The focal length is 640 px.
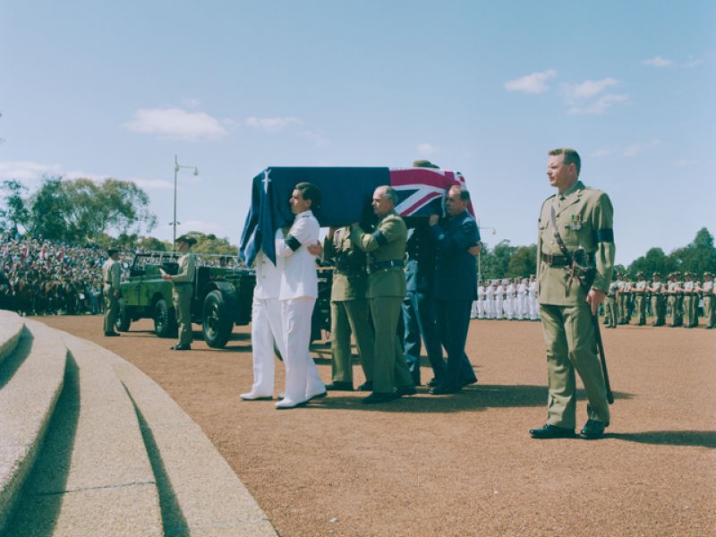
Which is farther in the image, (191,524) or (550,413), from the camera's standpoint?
(550,413)

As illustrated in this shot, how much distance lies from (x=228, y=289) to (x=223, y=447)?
6754 mm

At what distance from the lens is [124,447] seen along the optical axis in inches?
144

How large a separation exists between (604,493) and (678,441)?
1.49m

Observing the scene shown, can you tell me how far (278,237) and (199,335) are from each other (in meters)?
9.00

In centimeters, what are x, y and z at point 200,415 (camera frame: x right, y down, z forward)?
(-129, 121, 527)

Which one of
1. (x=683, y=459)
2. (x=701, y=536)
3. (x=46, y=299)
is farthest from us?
(x=46, y=299)

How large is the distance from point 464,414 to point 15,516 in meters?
3.55

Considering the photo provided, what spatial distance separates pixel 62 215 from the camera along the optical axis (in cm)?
7331

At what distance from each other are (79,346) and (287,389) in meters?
5.56

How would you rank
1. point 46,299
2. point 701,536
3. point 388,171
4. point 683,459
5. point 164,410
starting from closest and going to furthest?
point 701,536 < point 683,459 < point 164,410 < point 388,171 < point 46,299

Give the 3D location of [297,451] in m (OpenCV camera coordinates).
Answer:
(-0.39, 1.18, 4.15)

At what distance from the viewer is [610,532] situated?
2785mm

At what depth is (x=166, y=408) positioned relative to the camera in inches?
210

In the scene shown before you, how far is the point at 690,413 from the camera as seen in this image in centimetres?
548

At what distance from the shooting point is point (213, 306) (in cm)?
1094

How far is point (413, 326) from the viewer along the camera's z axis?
700cm

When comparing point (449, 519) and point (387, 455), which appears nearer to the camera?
point (449, 519)

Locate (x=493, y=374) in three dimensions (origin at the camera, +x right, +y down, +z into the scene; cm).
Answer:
(171, 134, 812)

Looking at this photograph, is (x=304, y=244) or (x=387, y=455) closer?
(x=387, y=455)

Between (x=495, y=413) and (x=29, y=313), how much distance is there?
894 inches

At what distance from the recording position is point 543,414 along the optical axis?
5.37 meters

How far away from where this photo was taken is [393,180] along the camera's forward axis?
6809 millimetres
